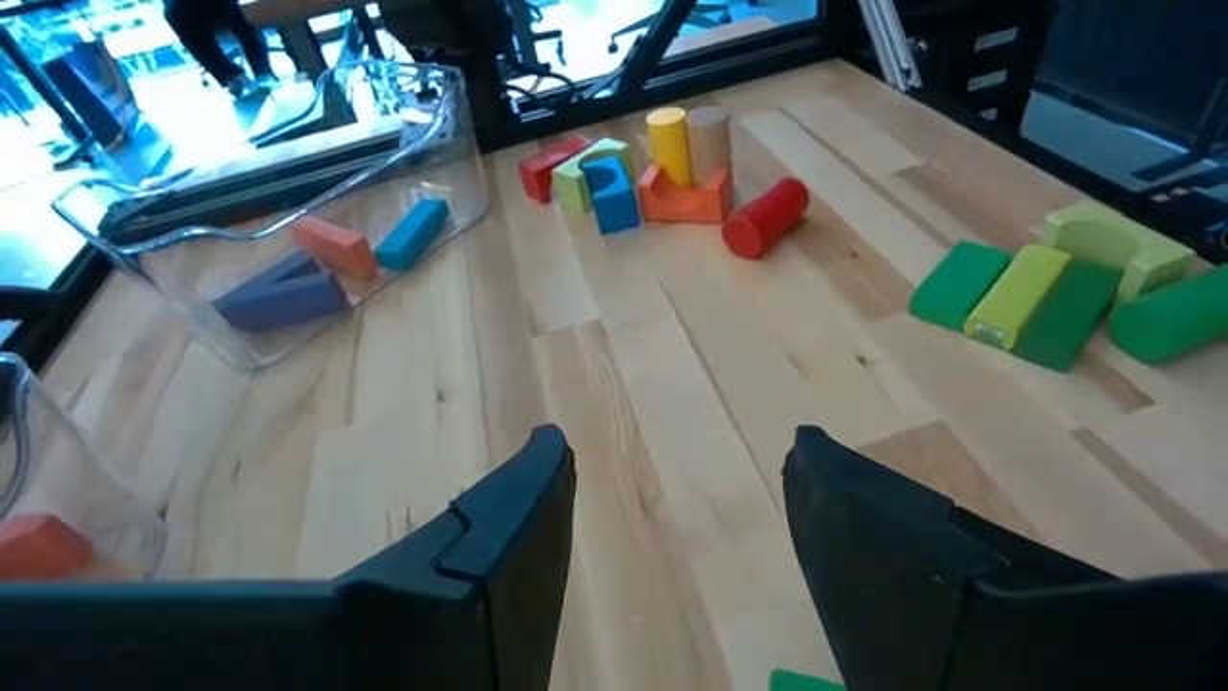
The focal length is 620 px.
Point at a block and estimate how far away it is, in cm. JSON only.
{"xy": [1004, 309], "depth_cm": 31.2}
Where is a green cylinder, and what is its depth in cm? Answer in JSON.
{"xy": [1171, 323], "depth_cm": 27.6}
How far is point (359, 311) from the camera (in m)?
0.439
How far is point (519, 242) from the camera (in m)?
0.469
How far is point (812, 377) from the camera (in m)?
0.321
